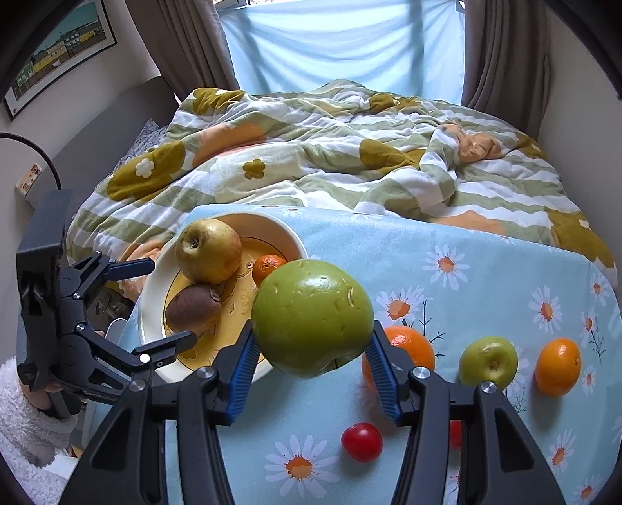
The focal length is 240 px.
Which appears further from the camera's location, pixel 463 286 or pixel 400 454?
pixel 463 286

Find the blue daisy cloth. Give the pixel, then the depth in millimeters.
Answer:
(467, 253), 228 millimeters

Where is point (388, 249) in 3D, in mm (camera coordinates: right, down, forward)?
(82, -3, 248)

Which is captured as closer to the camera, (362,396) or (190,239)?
(362,396)

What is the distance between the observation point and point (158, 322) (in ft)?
0.74

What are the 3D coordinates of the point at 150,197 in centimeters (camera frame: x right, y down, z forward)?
(-54.4, -19.5, 67.4)

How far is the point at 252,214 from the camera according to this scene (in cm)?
26.0

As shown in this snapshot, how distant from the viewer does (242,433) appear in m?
0.16

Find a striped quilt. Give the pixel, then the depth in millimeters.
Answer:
(330, 154), 620 millimeters

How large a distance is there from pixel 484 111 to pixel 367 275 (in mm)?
1289

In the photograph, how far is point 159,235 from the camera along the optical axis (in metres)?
0.62

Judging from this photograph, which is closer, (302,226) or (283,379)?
(283,379)

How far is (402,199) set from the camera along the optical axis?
43.7 centimetres

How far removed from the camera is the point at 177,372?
18.0cm

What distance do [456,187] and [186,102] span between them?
1080 mm

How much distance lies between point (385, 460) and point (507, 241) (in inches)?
10.98

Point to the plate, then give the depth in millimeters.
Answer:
(153, 311), 227 millimeters

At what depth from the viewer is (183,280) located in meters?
0.26

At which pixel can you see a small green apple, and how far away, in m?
(488,360), 0.127 m

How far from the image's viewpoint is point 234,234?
0.24 m

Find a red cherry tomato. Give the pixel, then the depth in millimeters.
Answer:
(361, 441), 131 millimeters

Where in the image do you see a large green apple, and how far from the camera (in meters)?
(312, 317), 0.082 meters

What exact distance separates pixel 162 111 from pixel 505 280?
5.431 feet
